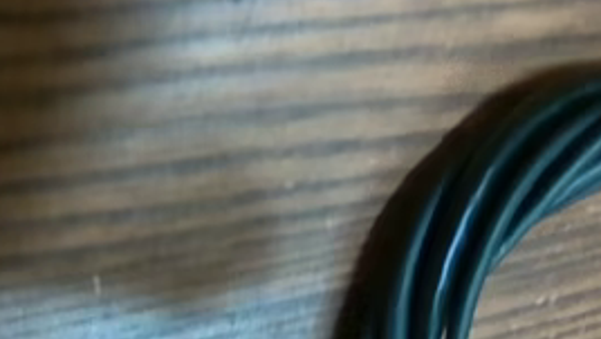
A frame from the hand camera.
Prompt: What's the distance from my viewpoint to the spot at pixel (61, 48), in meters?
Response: 0.093 meters

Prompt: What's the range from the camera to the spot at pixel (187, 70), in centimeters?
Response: 9.8 centimeters

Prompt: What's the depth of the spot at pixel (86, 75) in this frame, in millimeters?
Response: 94 millimeters

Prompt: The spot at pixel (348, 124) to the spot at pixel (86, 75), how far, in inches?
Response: 1.4 inches

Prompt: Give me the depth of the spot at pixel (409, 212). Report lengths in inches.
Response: 4.5 inches

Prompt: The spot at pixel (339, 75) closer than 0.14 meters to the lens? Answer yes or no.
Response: yes

